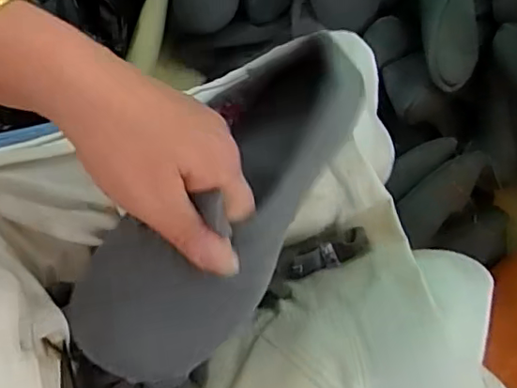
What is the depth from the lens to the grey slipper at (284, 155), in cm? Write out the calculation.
Edges: (343, 53), (101, 370)
True size across the view ≈ 23.0 cm
Size in pixels = √((343 − 101)² + (370 − 53)²) = 399 px
Focal length ≈ 570 px
Distance = focal length × true size / size in pixels = 570 × 23.0 / 399 = 32.9 cm
